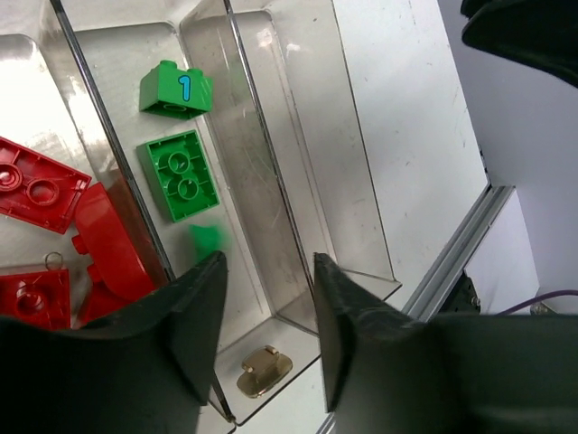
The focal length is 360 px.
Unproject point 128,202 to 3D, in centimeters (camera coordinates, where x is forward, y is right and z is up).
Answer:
(16.8, -7.3, 0.9)

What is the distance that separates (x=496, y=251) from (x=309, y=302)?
0.417 m

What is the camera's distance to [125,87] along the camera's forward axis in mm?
207

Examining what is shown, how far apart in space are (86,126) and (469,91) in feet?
1.615

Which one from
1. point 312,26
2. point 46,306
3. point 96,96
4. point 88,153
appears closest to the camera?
point 96,96

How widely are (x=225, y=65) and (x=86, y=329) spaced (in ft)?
0.558

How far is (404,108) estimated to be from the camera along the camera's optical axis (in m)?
0.372

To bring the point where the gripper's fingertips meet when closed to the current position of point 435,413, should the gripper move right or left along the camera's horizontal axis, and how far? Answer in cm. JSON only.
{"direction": "right", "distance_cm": 2.4}

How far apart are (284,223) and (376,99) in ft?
0.641

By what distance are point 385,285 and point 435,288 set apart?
0.189 metres

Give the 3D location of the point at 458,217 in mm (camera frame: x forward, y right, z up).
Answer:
(457, 228, 4)

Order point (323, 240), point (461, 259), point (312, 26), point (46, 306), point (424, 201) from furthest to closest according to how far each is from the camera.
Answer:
point (461, 259) → point (424, 201) → point (323, 240) → point (312, 26) → point (46, 306)

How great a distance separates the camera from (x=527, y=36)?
0.285 feet

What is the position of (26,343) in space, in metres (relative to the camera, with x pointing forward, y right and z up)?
(0.041, -0.030, -0.014)

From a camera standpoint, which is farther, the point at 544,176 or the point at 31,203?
the point at 544,176

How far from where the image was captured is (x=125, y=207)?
0.575ft

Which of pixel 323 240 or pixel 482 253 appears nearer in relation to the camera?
pixel 323 240

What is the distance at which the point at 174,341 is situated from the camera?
0.276 feet

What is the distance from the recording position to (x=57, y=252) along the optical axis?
0.628 ft

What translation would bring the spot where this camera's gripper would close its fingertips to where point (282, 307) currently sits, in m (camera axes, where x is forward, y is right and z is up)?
(0.122, 0.005, -0.050)

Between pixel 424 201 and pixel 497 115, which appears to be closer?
pixel 424 201

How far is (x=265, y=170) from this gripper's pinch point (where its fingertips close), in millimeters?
78

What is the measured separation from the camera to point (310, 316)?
24.4 cm

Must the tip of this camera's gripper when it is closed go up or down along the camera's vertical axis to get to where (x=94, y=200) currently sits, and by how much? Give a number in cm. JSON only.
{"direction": "up", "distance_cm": 2.6}

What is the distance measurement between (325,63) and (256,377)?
215 millimetres

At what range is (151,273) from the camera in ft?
0.594

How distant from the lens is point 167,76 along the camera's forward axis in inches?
7.46
